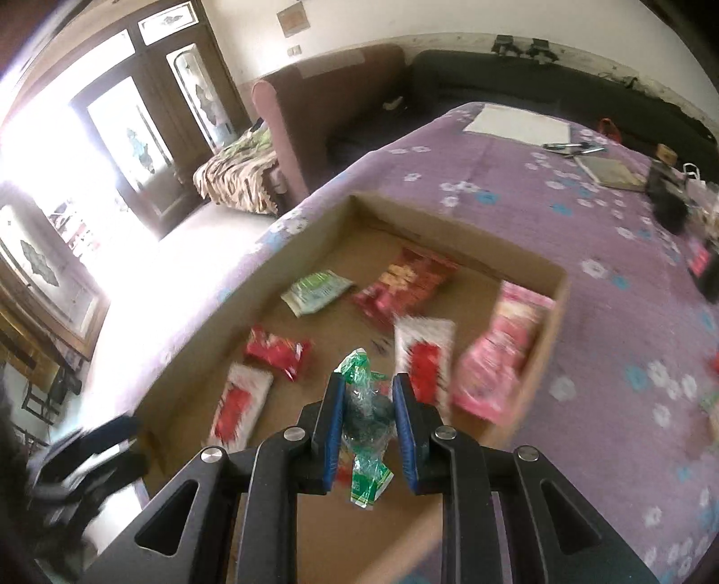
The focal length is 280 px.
Q: distance between the tray at (449, 229) and the green packet at (317, 289), in millimetres? Roughly is fine. Write numbers in words. One hundred eleven millimetres.
Let me check the distance from the pink packet at (503, 359) to the white sheet at (517, 123). Answer in millimetres. Roughly is fine. Write numbers in words. Four hundred seventy-eight millimetres.
Need depth of the pink packet at (503, 359) from the camera. Answer in millimetres. Roughly is fine. Write numbers in words. One hundred forty-eight millimetres.
